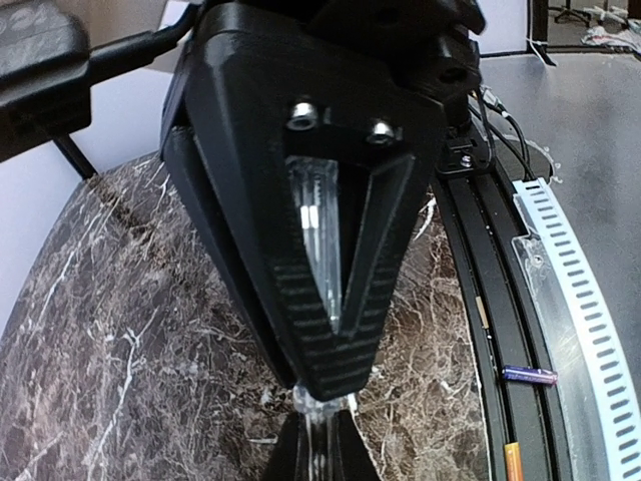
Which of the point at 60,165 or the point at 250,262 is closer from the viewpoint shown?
the point at 250,262

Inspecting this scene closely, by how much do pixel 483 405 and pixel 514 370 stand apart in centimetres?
3.4

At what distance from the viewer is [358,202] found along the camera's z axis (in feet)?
0.29

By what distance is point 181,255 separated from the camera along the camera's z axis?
1.299ft

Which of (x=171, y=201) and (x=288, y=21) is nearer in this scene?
(x=288, y=21)

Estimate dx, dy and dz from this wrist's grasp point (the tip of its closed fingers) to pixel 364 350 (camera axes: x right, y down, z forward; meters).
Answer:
(0.010, -0.028, -0.014)

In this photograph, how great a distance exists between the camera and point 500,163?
342mm

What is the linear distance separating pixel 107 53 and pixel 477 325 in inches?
11.02

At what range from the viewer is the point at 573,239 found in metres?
0.26

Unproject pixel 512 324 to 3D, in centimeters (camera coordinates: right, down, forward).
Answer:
(15.9, 6.5, 23.6)

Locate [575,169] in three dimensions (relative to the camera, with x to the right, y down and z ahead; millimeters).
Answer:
(295, -80, 301)

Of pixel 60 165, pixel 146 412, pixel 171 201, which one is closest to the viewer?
pixel 146 412

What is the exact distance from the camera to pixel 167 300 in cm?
35.7

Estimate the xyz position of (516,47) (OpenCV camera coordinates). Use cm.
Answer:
(37.8, -35.8, 48.7)

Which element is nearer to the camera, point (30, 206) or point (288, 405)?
point (288, 405)

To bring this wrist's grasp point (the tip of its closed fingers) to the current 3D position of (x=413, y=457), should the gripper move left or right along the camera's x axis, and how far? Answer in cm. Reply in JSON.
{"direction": "right", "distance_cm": 6.8}

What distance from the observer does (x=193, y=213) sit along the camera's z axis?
8.9cm

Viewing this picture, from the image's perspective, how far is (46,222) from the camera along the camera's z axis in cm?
59.1

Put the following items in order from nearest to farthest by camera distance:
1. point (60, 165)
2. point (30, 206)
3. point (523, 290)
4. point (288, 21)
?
point (288, 21), point (523, 290), point (30, 206), point (60, 165)

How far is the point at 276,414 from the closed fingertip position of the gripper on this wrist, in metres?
0.18

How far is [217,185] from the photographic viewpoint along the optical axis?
6.7 centimetres

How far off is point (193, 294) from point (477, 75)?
34.0cm

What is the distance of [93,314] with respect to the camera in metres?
0.38

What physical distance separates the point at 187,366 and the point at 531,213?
1.189ft

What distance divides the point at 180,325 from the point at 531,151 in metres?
0.44

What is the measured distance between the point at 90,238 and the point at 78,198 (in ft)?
0.62

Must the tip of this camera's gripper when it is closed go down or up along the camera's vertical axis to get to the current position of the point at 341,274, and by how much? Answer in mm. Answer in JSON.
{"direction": "up", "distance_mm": 46}
